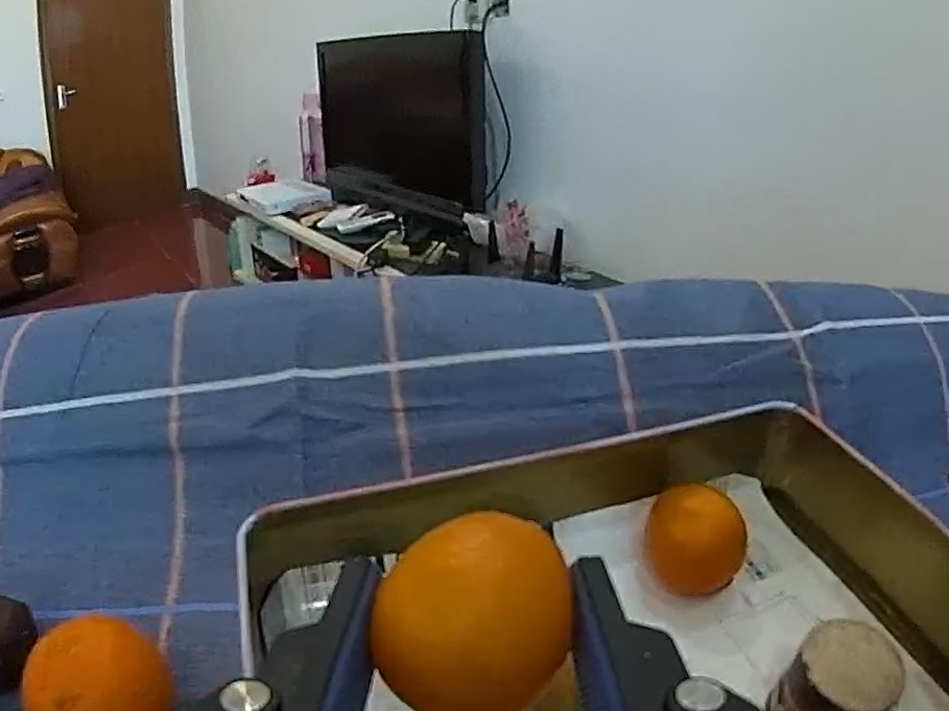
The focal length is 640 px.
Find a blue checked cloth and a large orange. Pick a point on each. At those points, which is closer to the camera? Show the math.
Blue checked cloth: at (70, 460), depth ≈ 22.4 cm
Large orange: at (470, 625), depth ≈ 9.6 cm
Depths: 9.6 < 22.4
Closer to the camera: large orange
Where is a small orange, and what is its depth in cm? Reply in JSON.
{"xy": [696, 531], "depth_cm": 19.1}
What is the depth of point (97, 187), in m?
3.383
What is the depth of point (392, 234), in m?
1.529
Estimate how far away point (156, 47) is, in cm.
322.7
